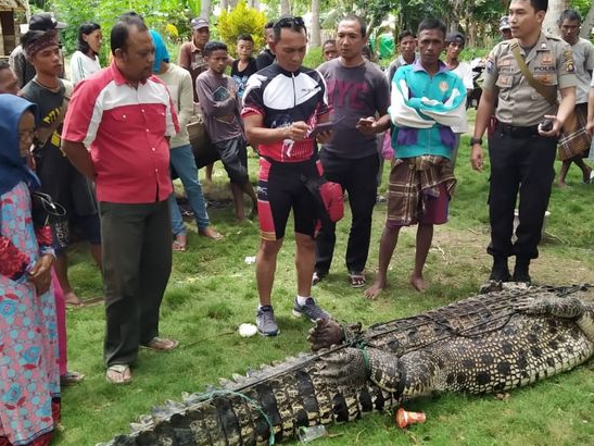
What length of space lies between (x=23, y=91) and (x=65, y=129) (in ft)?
2.97

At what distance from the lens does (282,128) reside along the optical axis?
370 cm

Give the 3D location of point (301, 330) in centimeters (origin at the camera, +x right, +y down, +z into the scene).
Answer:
(3, 72, 423)

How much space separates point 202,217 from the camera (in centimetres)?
616

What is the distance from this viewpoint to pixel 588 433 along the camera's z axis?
2.98m

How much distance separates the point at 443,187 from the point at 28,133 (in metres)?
2.90

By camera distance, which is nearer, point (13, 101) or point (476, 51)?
point (13, 101)

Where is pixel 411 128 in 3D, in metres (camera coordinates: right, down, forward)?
(0.84, -0.70, 4.60)

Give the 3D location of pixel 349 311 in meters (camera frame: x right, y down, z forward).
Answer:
(0.38, 0.65, 4.54)

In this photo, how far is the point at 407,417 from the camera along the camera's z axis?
124 inches

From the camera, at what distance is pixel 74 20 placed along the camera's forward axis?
21549mm

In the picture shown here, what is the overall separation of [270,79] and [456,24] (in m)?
14.4

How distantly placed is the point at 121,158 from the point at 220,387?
134 cm

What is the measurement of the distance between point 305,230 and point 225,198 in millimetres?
3337

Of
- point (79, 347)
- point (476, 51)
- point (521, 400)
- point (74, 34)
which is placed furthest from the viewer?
point (74, 34)

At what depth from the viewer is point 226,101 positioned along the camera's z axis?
6.39 meters

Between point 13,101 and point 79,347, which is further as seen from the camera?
point 79,347

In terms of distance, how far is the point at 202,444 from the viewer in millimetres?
2768

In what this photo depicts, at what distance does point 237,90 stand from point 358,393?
13.8 ft

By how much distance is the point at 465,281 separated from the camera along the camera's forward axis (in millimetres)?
5093

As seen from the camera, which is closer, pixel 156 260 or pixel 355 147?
pixel 156 260

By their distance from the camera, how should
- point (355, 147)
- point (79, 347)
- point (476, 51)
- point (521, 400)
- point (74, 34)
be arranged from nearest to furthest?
point (521, 400) < point (79, 347) < point (355, 147) < point (476, 51) < point (74, 34)

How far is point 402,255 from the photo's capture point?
5757 millimetres
